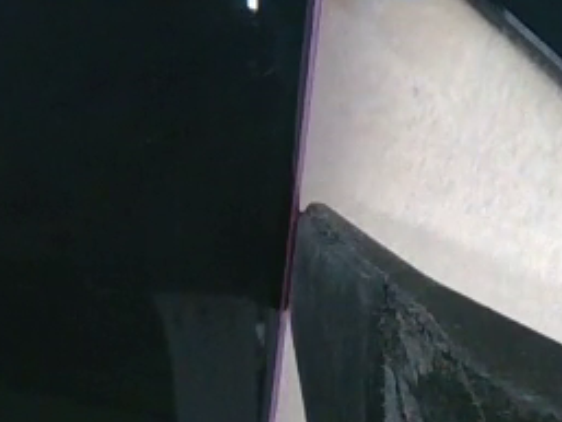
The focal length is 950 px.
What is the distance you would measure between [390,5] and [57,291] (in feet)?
0.27

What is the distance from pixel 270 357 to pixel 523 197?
0.206 feet

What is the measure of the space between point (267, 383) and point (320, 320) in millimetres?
23

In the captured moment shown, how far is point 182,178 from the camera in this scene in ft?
0.44

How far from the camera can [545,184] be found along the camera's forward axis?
0.610 ft

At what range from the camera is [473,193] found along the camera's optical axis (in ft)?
0.60

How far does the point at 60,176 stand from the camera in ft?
0.43

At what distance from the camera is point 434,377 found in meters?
0.10

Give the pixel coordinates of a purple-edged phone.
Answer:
(71, 71)

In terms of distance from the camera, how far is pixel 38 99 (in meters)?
0.13

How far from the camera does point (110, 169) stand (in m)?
0.13

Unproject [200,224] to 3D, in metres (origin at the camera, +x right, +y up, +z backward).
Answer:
(-0.012, -0.002, -0.138)

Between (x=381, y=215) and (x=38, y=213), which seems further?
(x=381, y=215)

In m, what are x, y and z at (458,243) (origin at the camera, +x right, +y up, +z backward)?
(0.031, -0.006, -0.185)

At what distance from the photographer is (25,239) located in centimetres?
13.4

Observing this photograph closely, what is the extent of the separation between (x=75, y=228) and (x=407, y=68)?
7.3cm
